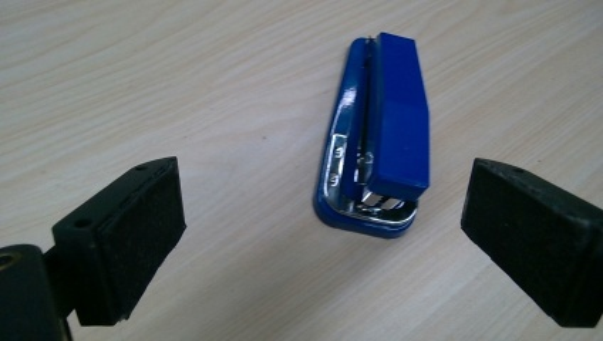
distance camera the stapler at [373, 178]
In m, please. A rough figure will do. Approximately 0.13 meters.
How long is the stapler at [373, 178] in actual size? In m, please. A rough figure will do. Approximately 0.12 meters.
